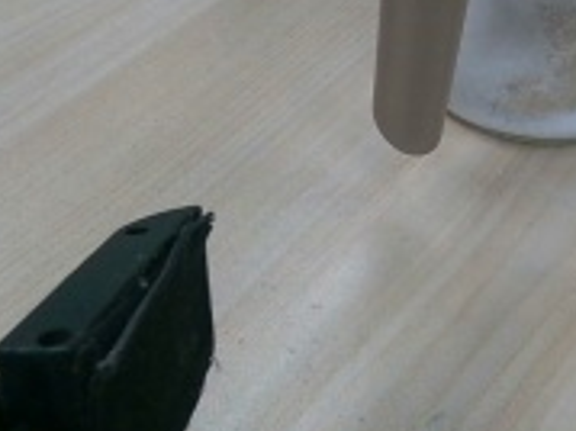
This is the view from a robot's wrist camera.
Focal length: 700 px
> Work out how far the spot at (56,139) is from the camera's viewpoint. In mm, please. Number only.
200
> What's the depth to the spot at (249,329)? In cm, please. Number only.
16.1
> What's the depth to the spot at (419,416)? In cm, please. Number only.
14.5
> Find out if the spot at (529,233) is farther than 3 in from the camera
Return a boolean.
true
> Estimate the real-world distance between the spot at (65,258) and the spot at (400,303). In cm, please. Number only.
8.0
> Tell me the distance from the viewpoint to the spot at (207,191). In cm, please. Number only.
18.6
